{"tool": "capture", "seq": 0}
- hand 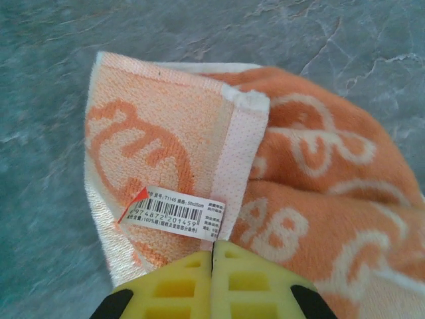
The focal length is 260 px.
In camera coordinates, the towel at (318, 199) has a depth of 4.9 inches.
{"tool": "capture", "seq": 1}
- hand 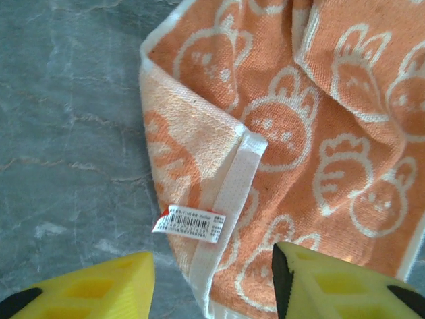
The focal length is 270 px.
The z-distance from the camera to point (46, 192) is 5.6 inches.
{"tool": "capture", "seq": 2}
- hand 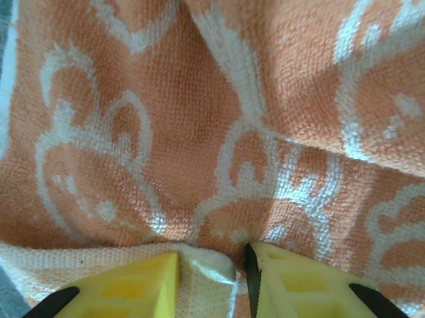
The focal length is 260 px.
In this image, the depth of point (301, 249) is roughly 3.5 inches.
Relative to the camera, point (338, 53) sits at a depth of 2.8 inches.
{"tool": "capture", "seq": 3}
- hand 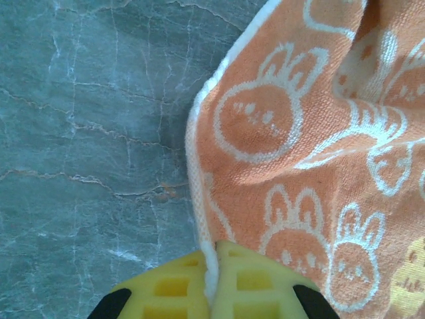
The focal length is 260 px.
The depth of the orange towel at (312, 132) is 5.1 inches.
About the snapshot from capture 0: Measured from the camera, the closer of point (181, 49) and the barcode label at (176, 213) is the barcode label at (176, 213).
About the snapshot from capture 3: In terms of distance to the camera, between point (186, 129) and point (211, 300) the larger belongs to point (186, 129).
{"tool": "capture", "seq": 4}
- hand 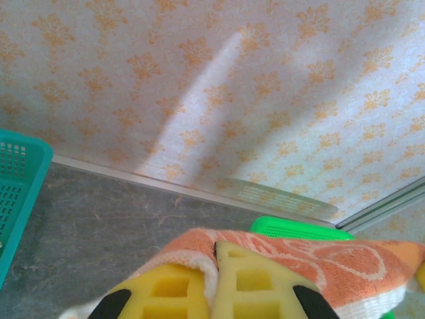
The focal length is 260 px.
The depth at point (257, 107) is 20.4 inches.
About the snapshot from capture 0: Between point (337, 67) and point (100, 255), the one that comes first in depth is point (337, 67).
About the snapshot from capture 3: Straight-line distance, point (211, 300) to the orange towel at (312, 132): 3.8 inches.
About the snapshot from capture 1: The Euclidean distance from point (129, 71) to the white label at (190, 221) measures 3.6 inches.
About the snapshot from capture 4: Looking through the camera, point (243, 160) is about 25.2 inches away.
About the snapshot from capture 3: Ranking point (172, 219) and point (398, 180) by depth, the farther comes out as point (398, 180).
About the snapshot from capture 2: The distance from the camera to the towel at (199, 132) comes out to 3.2 inches.
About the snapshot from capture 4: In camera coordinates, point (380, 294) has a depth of 6.8 inches.
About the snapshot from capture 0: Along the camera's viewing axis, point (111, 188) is 4.8 inches out.
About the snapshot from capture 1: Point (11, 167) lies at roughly 5.4 inches from the camera.
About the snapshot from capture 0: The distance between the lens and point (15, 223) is 7.0 inches.
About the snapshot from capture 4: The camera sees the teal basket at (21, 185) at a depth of 20.0 inches.
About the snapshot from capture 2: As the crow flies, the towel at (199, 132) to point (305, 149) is 1.3 inches.
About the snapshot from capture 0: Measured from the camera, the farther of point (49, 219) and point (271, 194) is point (49, 219).
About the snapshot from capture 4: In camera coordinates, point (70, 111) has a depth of 20.3 inches.
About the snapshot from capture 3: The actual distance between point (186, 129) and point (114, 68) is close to 1.9 inches.
